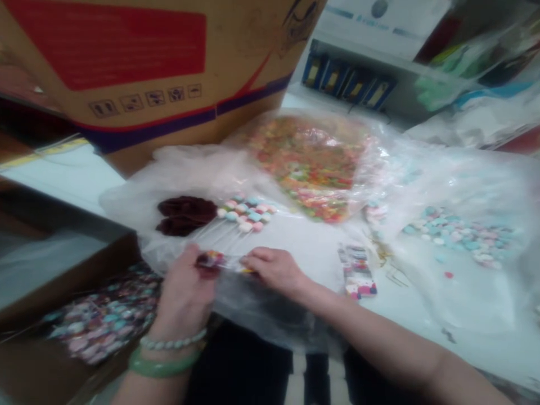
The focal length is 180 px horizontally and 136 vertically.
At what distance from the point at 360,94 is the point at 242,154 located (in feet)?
3.51

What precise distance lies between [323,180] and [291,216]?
208 mm

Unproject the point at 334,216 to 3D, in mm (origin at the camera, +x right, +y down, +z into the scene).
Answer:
(175, 51, 463)

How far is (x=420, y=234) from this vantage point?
1.569 ft

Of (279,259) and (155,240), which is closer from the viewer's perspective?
(279,259)

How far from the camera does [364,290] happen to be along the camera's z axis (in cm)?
35.7

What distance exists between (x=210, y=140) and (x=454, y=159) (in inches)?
29.29

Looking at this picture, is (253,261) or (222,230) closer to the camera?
(253,261)

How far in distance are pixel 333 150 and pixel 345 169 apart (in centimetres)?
9.7

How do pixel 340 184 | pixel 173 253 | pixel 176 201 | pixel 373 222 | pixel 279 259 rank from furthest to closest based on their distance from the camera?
pixel 340 184
pixel 373 222
pixel 176 201
pixel 173 253
pixel 279 259

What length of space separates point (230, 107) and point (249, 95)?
8.6 centimetres

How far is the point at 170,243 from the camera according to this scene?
373mm

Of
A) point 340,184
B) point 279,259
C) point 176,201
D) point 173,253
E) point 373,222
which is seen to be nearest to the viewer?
point 279,259

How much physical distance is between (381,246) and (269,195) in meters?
0.35

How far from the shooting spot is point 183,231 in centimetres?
38.5

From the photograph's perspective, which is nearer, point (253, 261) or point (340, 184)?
point (253, 261)

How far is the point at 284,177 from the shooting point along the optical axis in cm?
53.5

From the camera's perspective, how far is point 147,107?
0.33 metres

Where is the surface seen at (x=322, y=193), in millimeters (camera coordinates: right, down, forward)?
(153, -34, 498)

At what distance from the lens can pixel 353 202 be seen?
1.482ft

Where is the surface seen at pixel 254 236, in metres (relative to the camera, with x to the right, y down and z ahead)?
(-0.034, 0.102, 0.409)

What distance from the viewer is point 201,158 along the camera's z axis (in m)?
0.44

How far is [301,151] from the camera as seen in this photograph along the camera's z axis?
620mm
